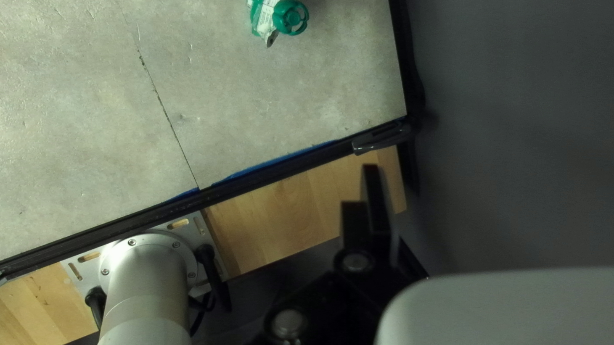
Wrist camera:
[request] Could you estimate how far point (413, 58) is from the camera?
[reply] The depth is 59.8cm.
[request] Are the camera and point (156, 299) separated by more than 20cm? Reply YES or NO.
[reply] YES.
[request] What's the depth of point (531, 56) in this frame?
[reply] It's roughly 39.3cm from the lens.
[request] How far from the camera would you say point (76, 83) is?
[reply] Close to 50.8cm.
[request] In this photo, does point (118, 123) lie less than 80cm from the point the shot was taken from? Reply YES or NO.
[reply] YES.
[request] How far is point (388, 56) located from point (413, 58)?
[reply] They're about 3.7cm apart.
